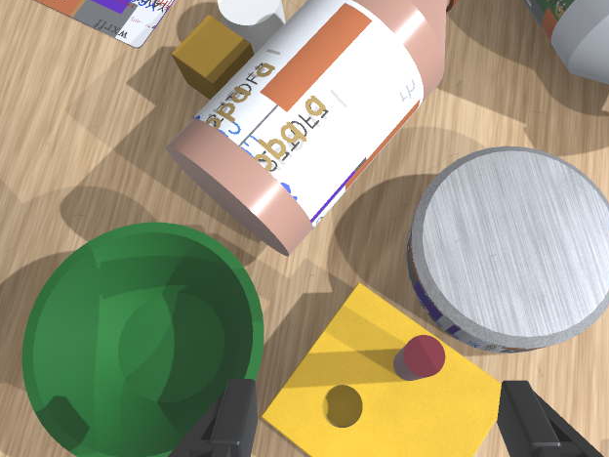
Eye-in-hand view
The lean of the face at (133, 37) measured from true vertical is 90°.
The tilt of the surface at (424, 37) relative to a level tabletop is 45°.
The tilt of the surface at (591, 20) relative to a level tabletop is 62°.
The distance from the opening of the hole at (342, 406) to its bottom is 12 mm.
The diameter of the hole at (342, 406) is 16 mm.
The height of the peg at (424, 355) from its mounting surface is 53 mm.
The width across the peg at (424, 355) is 13 mm.
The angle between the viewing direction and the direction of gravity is 17°.
